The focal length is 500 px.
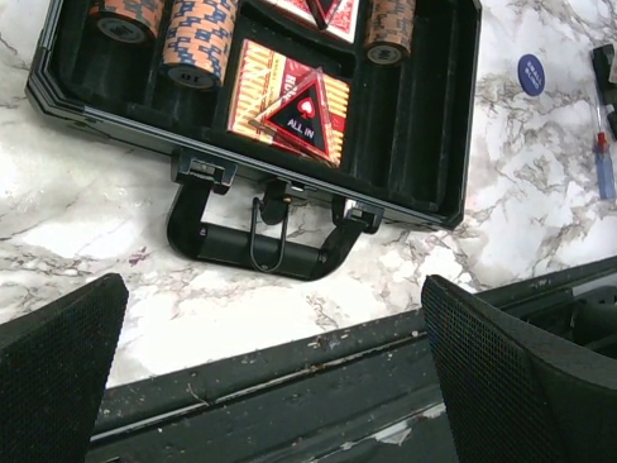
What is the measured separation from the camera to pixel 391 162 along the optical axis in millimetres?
397

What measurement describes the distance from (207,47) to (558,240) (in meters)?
0.468

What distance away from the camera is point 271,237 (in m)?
0.341

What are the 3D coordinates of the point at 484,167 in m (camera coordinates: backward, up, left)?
(-0.508, 0.065, -0.180)

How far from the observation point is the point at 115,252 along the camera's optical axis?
301mm

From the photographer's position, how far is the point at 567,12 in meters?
0.616

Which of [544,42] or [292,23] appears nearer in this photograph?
[292,23]

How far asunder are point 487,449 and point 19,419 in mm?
93

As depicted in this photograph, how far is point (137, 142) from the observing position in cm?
27.9

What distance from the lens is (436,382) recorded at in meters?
0.455

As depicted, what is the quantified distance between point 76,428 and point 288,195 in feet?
0.719

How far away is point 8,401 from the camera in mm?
88

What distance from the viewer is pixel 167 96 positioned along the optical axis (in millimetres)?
306

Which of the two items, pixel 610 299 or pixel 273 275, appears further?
pixel 610 299

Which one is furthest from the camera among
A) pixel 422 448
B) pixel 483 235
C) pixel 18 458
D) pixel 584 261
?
pixel 584 261

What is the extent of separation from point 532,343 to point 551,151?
55.6 cm

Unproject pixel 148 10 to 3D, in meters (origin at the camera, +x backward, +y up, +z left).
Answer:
(-0.274, 0.125, 0.091)

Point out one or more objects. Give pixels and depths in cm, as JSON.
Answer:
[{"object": "case handle", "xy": [267, 244], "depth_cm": 33.7}]
